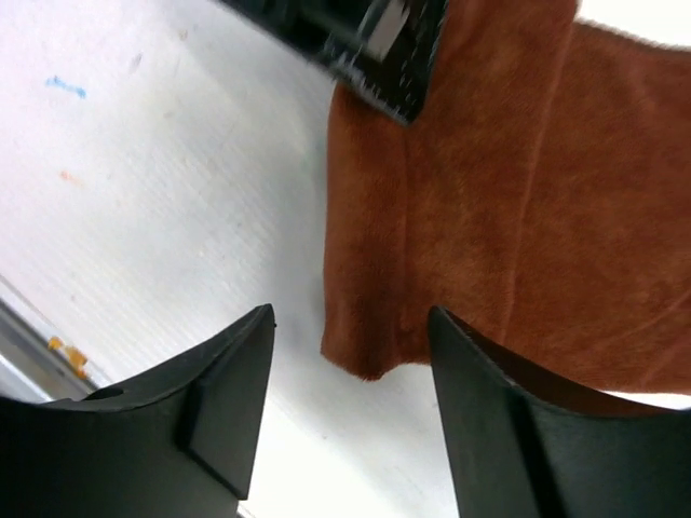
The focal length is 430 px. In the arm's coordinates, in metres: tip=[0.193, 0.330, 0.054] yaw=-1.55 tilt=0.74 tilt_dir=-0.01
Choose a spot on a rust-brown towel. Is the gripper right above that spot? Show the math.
Rust-brown towel: pixel (526, 209)
Spot straight below the gripper: (349, 301)
Offset right in the image ≈ 0.076 m
Offset up in the image ≈ 0.037 m
Image right, in the arm's axes = (cos(yaw), sin(yaw)) = (cos(-1.55), sin(-1.55)) = (0.021, -1.000)
Image up, in the arm's axes = (-sin(yaw), cos(yaw)) = (1.000, 0.021)
Move = offset right * image right + offset up * image up = 0.076 * (0.021, -1.000) + 0.037 * (1.000, 0.021) = (0.039, -0.075) m
New position = tip + move = (0.193, 0.330) + (0.039, -0.075) = (0.232, 0.255) m
Length of the move = sqrt(0.039^2 + (-0.075)^2) = 0.085 m
Lined up (within 0.02 m)? 0.085 >= 0.02, so no
